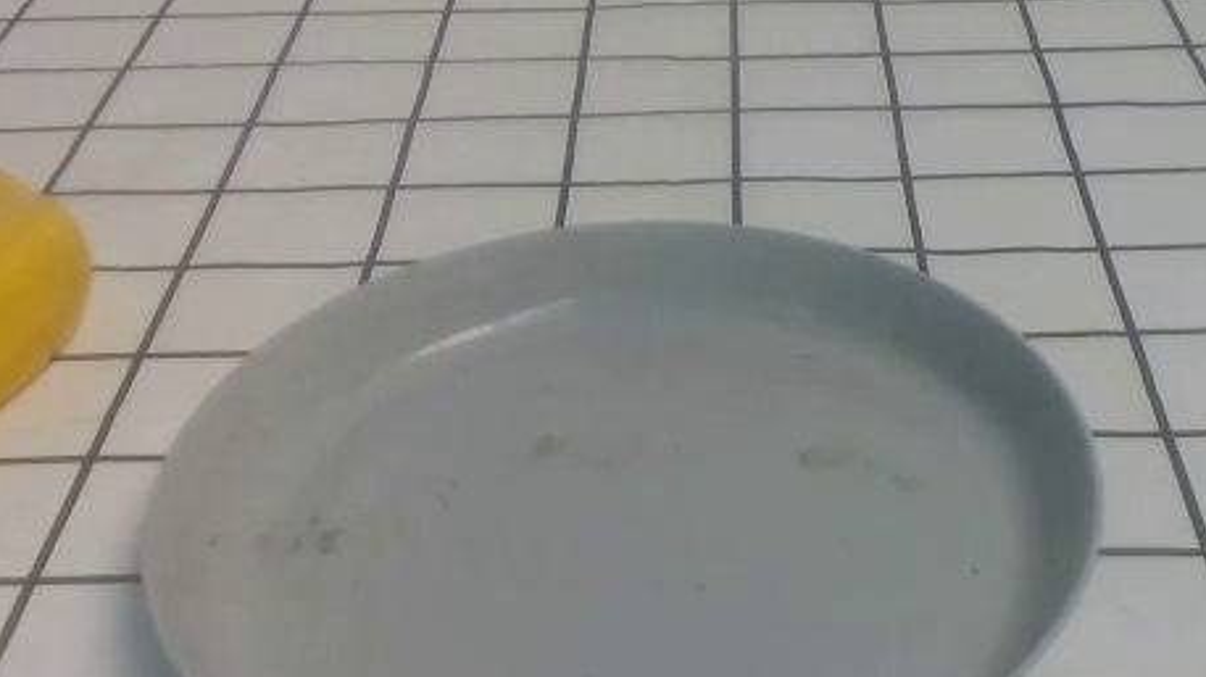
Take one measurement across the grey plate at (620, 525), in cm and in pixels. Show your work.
True size ≈ 18.7 cm
Edge pixels: (140, 545), (1096, 545)
Apparent size = 1096 − 140 = 956 px
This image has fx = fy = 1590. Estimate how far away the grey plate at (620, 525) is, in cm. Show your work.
Depth = focal length × true size / apparent size = 1590 × 18.7 / 956 = 31.1 cm
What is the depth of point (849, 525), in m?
0.34
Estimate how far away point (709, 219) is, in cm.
44.1
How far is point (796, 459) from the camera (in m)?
0.36
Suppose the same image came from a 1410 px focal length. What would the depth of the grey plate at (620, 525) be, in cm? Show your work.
Depth = focal length × true size / apparent size = 1410 × 18.7 / 956 = 27.6 cm
